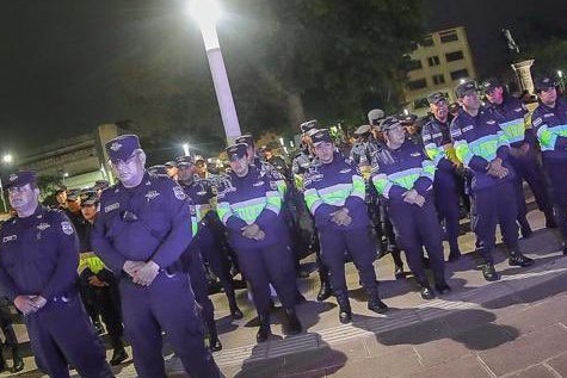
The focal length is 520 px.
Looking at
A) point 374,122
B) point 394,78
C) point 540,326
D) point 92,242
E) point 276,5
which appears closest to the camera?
point 92,242

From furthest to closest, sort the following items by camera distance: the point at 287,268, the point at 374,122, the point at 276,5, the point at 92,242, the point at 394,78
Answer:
the point at 394,78
the point at 276,5
the point at 374,122
the point at 287,268
the point at 92,242

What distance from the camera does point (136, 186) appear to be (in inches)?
150

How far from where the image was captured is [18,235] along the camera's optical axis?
390 centimetres

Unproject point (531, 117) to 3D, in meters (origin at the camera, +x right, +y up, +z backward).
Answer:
(2.80, 0.85, -6.55)

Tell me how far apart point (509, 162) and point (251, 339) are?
3.49 meters

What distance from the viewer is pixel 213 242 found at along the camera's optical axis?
278 inches

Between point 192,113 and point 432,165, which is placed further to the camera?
point 192,113

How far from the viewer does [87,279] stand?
5.91 m

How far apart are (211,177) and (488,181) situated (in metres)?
3.80

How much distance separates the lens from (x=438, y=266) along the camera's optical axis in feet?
19.0

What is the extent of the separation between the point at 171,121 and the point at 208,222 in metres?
17.1

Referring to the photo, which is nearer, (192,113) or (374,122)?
(374,122)

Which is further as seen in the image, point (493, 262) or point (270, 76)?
point (270, 76)

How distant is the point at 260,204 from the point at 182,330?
6.49ft

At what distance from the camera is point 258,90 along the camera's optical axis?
68.6 ft

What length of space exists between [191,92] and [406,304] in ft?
57.8

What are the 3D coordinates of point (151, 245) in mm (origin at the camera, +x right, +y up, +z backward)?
(-962, -404, -3689)

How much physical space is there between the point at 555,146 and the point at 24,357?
6893mm

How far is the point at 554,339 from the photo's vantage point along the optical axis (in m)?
4.19

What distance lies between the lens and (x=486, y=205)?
238 inches

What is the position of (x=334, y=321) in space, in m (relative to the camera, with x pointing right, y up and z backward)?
(0.49, -1.36, -5.70)

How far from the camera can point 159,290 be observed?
3.61 meters
